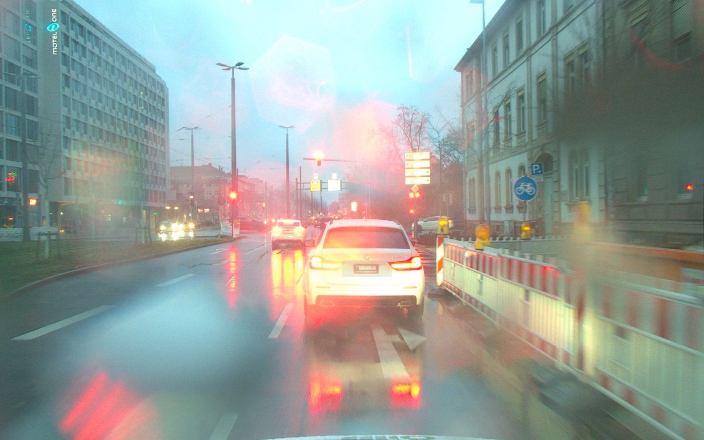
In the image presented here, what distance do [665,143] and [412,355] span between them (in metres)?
13.3

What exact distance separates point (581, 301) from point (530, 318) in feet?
5.04

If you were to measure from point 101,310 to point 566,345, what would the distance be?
745 cm

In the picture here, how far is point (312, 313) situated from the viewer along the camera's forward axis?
7.84 metres

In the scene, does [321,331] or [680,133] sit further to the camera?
[680,133]

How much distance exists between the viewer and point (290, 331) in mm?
7895

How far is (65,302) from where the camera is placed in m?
10.4

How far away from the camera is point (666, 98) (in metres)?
17.4

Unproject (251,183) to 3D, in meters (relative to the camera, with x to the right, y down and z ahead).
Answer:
(-13.35, -3.92, 74.28)

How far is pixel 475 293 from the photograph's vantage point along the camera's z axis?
9.35 m

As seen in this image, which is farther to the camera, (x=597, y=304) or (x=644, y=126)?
(x=644, y=126)

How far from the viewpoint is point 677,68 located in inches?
660

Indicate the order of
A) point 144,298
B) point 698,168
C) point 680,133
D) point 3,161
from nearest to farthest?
point 144,298
point 698,168
point 680,133
point 3,161

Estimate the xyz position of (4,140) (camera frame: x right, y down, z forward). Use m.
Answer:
(-43.13, -8.79, 72.36)

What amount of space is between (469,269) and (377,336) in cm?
259

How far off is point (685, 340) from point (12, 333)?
7.71 metres

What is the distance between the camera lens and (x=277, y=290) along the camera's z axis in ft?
25.6

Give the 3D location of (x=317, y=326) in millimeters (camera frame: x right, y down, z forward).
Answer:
(-533, 1398, 7874)

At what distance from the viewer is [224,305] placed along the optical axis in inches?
409

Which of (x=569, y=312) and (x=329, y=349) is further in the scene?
(x=329, y=349)

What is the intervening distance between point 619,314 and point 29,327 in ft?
23.9

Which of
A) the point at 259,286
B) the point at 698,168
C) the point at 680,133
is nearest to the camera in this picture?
the point at 259,286

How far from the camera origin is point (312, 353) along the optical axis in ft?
25.5
